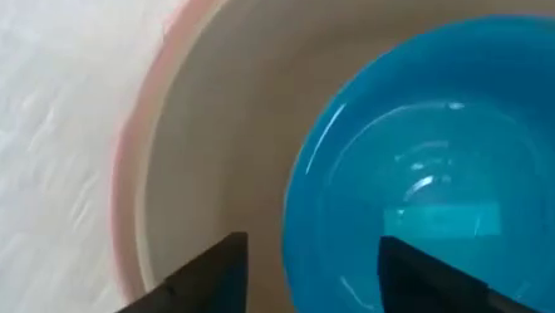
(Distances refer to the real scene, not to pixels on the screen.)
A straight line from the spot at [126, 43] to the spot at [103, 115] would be 3.7 centimetres long.
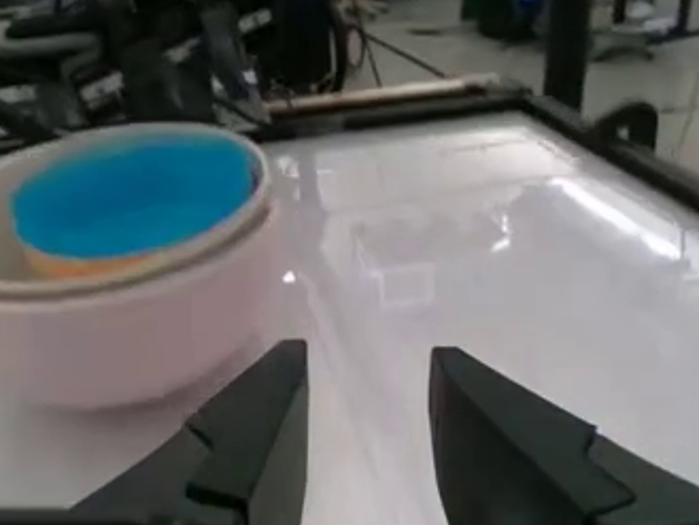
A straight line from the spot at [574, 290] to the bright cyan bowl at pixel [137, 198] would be 27.9 centimetres long.
